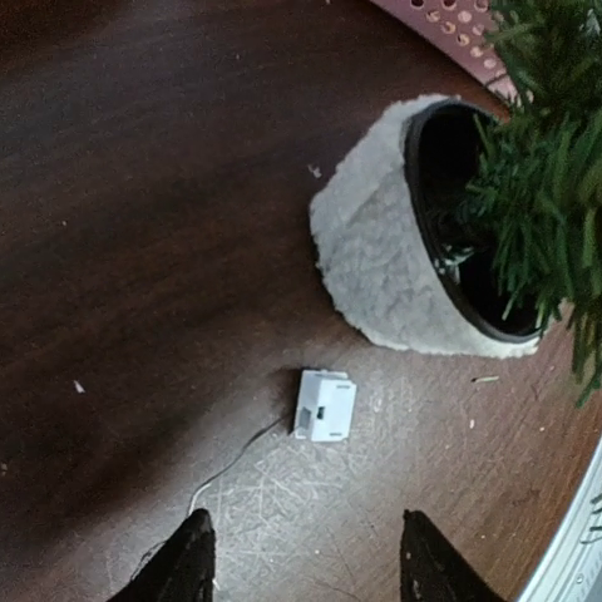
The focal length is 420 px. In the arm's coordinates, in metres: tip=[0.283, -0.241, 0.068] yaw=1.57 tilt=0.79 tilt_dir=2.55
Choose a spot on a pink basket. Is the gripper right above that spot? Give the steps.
Pink basket: at (453, 25)
Where the gripper would land: (227, 486)
Offset right in the picture ≈ 0.129 m
Offset up in the picture ≈ 0.276 m
Picture right, in the arm's axes = (cos(yaw), sin(yaw)) = (cos(1.57), sin(1.57)) = (0.001, 1.000)
Picture up, in the arm's axes = (-sin(yaw), cos(yaw)) = (-1.000, 0.001)
Move = offset right × picture right + offset up × picture up = 0.129 × (0.001, 1.000) + 0.276 × (-1.000, 0.001) = (-0.276, 0.129) m
Target = tip + move = (0.283, -0.241) + (-0.276, 0.129) = (0.007, -0.112) m
Distance to move = √((-0.276)² + 0.129²) = 0.305 m
Lined up (within 0.02 m)? 0.305 ≥ 0.02, so no
